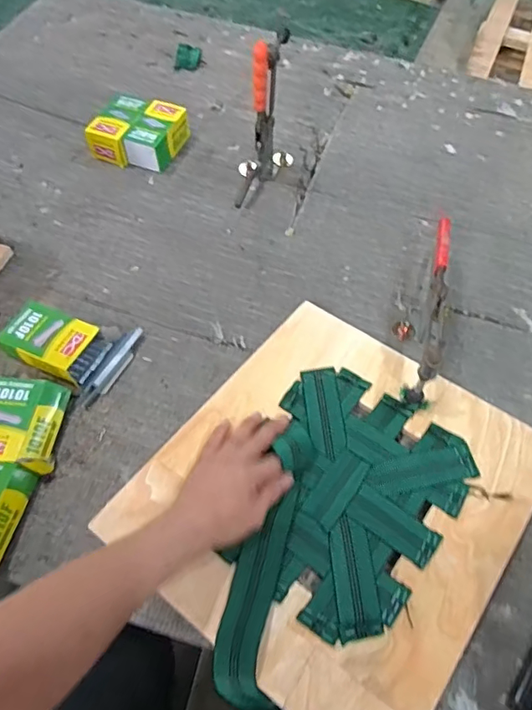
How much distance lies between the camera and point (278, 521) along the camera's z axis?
0.539m

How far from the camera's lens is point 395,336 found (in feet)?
2.312

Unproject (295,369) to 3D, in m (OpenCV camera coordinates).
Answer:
(0.041, 0.021, 0.657)

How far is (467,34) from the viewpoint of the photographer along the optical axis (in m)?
2.184

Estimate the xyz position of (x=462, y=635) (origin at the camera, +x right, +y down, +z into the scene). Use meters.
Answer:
(0.204, 0.293, 0.468)

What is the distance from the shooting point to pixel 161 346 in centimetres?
69.9

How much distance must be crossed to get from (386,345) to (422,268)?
0.180 meters

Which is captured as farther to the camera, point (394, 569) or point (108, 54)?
point (108, 54)

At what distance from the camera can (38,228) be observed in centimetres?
82.8

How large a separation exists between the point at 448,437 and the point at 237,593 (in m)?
0.317

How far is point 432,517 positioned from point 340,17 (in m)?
2.433

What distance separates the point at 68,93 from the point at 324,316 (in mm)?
718

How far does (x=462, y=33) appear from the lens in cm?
219.3

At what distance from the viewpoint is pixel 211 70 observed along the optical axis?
109.1cm

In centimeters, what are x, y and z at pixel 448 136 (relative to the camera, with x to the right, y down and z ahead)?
(36.0, -42.3, 97.1)

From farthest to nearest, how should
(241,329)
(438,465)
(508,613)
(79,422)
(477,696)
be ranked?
(241,329), (79,422), (438,465), (508,613), (477,696)

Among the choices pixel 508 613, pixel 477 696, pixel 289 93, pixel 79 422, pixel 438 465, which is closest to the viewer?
pixel 477 696

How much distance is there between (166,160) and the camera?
905 millimetres

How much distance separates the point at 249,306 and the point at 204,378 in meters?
0.139

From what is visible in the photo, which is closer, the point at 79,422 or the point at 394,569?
the point at 394,569

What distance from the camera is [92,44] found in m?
1.125

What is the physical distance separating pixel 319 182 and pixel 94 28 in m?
0.671

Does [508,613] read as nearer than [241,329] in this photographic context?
Yes
